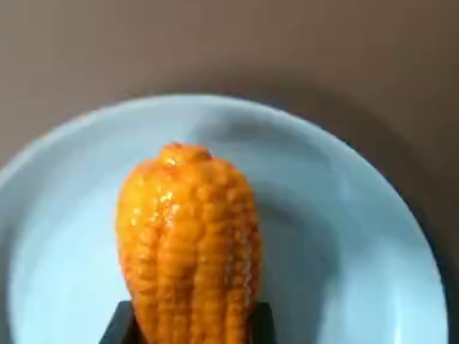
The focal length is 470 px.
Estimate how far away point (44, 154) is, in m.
0.163
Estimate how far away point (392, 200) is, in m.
0.165
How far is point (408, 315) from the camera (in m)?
0.180
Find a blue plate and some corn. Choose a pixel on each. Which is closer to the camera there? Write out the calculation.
Blue plate: pixel (32, 284), depth ≈ 18.4 cm
Corn: pixel (187, 215), depth ≈ 12.1 cm
Comparison: 12.1 < 18.4
Closer: corn
